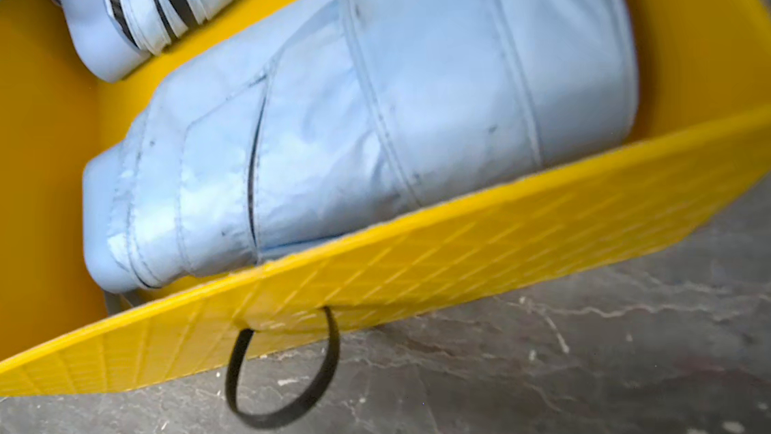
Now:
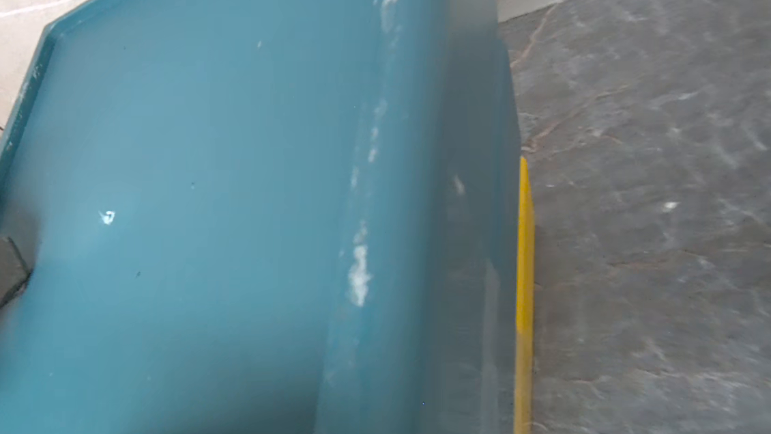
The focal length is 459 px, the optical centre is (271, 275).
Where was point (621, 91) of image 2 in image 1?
out of view
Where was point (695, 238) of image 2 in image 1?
out of view
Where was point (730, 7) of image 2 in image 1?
out of view
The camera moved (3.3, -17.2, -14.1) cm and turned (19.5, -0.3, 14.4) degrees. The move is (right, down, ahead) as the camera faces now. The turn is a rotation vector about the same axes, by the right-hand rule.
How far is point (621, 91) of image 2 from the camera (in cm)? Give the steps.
Same point in image 1: out of view, so can't triangulate
Depth by eye ≈ 28.5 cm
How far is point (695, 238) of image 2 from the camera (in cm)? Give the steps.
Same point in image 1: out of view, so can't triangulate
Depth by eye ≈ 23.9 cm
